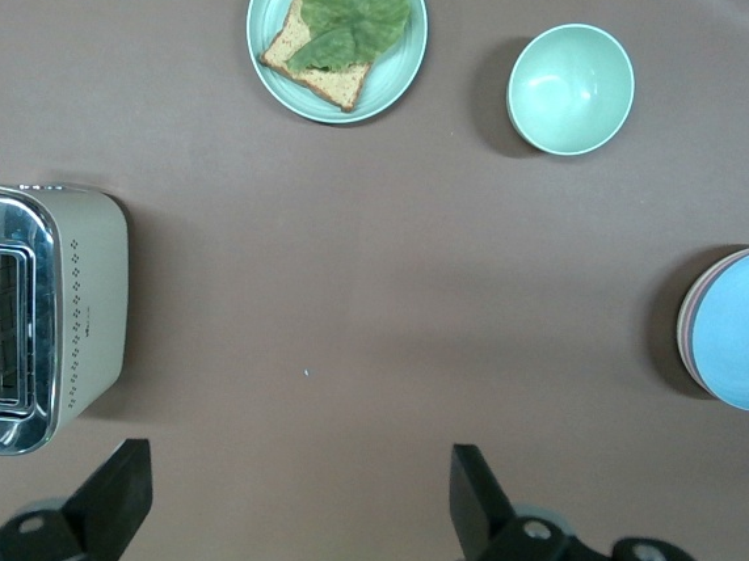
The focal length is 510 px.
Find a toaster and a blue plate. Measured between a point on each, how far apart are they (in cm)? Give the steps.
Toaster: at (36, 253), depth ≈ 43.9 cm
Blue plate: at (391, 76), depth ≈ 57.6 cm
Offset in the image plane ≈ 38.5 cm
Depth offset = 57.6 − 43.9 = 13.7 cm
Total distance = √(offset in the image plane² + depth offset²) = √(38.5² + 13.7²) = 40.9 cm
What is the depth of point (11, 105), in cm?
58.7
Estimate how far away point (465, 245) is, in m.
0.62
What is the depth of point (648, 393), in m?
0.65
